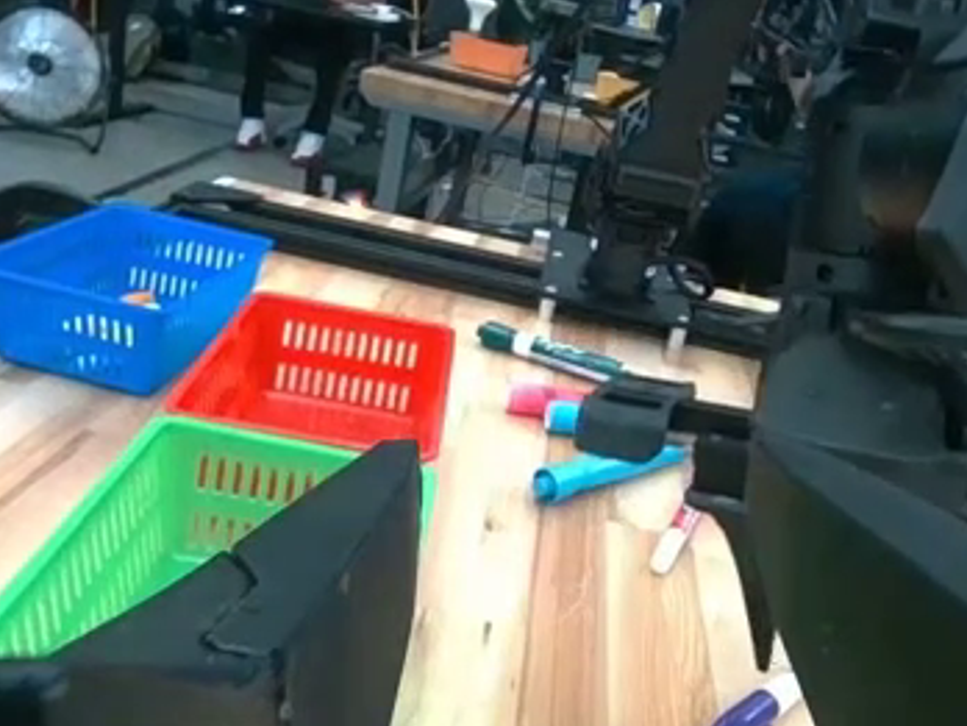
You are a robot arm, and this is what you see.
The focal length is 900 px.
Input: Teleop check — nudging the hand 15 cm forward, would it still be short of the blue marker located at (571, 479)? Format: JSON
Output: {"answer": true}
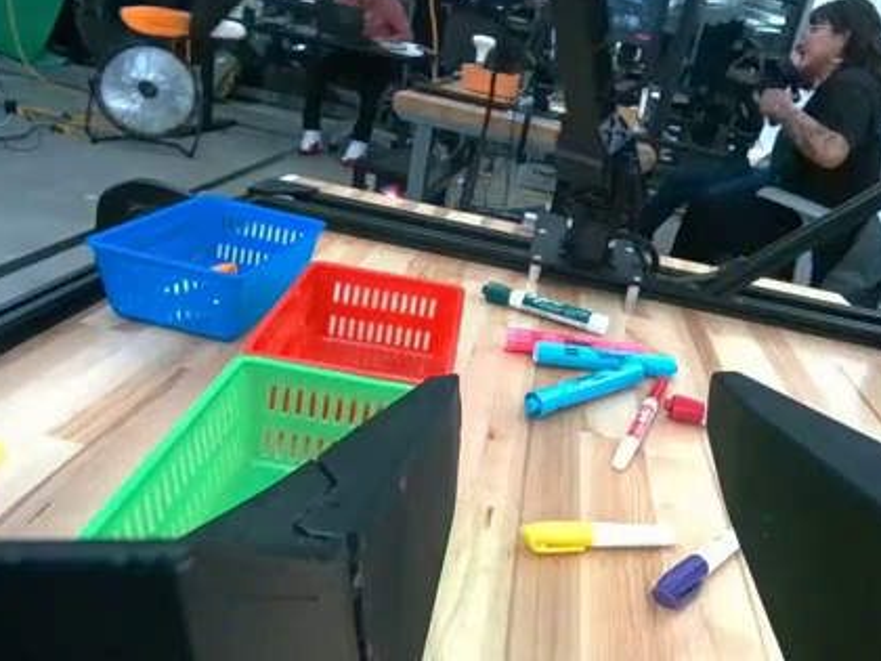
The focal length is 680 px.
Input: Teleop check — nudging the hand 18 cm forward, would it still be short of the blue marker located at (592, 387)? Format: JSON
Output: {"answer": true}
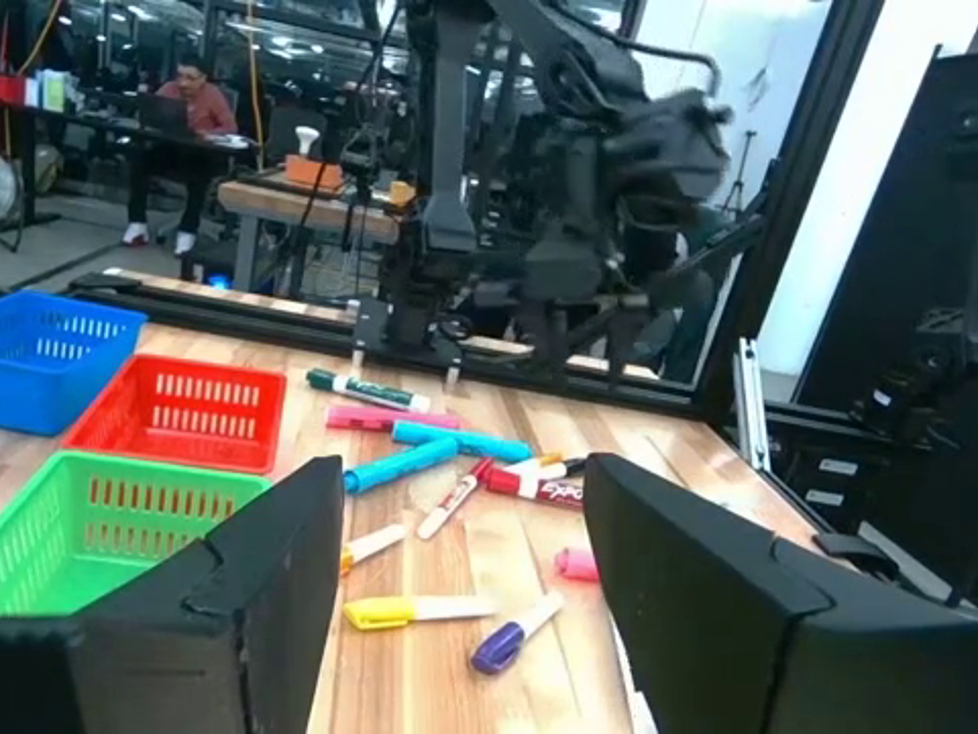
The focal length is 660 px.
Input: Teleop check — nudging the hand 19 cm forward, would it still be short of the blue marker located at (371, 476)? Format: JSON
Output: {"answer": true}
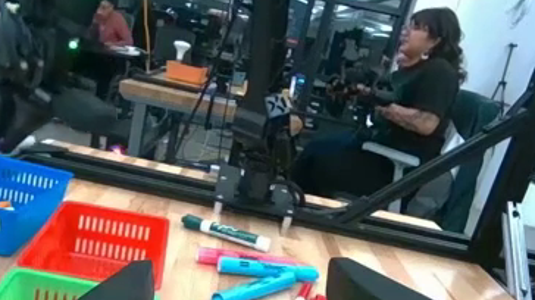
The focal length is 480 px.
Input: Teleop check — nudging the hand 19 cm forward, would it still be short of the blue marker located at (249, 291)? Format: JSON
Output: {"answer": true}
